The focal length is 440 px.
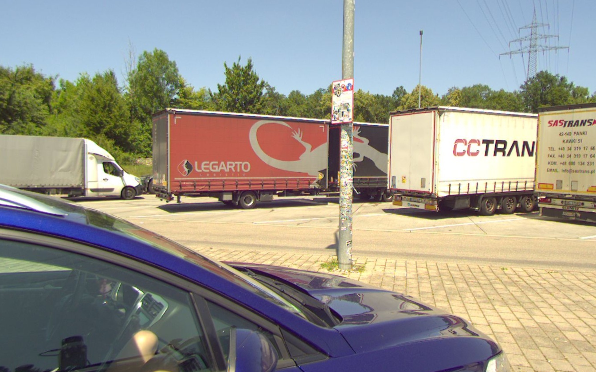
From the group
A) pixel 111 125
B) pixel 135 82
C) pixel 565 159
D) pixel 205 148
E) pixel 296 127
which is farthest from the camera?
pixel 135 82

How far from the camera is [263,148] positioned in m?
19.3

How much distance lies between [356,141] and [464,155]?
637 centimetres

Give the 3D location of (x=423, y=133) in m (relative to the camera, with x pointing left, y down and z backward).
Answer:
(-4.64, -1.88, -16.23)

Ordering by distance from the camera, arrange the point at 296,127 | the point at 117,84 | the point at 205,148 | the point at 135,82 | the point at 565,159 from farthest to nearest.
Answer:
the point at 117,84
the point at 135,82
the point at 296,127
the point at 205,148
the point at 565,159

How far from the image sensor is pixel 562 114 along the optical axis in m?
15.6

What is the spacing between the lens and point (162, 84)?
133 feet

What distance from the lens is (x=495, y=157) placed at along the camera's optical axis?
17.7 metres

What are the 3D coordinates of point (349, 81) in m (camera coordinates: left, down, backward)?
(-0.74, -1.46, -6.37)

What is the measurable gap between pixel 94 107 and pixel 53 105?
30.4 ft

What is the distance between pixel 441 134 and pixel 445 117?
63 cm

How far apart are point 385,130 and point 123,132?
89.5 feet

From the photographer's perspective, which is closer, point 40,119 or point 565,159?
point 565,159

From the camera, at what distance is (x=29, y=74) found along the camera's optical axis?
44804 millimetres

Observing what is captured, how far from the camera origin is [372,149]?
22.7 m

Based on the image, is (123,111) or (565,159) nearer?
(565,159)

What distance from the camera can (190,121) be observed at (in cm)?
1758

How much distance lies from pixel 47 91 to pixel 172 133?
34.7 m

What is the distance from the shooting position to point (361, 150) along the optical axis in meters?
22.4

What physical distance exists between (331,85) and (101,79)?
136ft

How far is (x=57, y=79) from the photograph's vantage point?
1719 inches

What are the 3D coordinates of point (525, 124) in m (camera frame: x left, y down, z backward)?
(-9.58, -2.51, -18.66)

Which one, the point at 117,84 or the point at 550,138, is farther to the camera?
the point at 117,84
